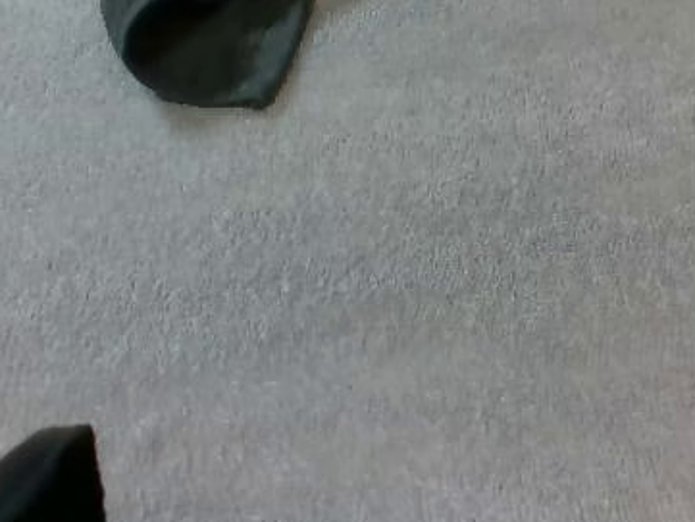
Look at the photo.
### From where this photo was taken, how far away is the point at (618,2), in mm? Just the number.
505

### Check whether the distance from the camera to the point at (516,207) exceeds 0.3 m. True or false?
True

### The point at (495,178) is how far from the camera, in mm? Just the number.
454

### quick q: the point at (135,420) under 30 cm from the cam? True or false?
False

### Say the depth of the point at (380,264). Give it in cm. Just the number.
43.8

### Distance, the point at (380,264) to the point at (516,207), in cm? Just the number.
5.6

